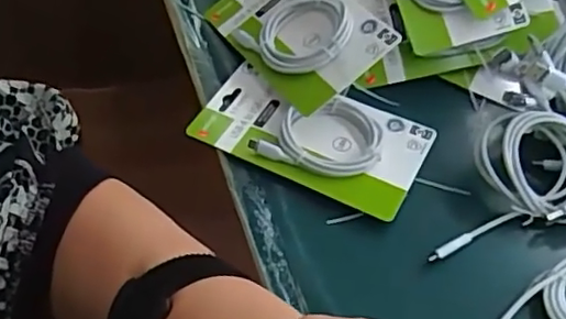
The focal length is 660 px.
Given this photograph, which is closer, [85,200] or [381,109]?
[85,200]

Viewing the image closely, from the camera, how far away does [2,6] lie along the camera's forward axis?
1306 mm

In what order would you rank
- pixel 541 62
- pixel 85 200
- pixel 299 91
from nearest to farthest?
pixel 85 200 → pixel 541 62 → pixel 299 91

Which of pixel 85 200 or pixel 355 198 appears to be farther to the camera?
pixel 355 198

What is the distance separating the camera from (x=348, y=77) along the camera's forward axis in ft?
1.710

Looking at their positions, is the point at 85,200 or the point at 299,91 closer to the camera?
the point at 85,200

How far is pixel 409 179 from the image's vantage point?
1.669ft

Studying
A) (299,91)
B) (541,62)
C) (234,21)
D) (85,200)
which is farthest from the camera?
(234,21)

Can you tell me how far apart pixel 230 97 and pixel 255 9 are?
0.323ft

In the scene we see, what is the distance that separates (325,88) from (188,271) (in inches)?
10.72

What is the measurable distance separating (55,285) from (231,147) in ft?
0.695

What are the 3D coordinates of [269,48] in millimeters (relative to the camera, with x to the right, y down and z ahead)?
(-11, -94, 561)

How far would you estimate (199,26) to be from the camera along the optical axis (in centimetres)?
61.6

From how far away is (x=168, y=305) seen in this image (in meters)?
0.268

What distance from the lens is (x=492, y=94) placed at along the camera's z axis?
1.930 feet

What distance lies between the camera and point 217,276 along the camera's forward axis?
27.9 cm

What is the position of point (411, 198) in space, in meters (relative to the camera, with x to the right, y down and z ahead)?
(0.098, 0.030, 0.504)

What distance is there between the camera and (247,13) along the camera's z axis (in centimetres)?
60.6

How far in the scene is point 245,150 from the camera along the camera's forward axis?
519 millimetres

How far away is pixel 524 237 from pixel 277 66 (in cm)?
23.6

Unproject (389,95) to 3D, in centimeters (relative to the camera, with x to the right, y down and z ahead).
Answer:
(9.1, -5.5, 56.7)

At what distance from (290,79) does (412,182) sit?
0.129 m

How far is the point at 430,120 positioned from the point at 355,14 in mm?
108
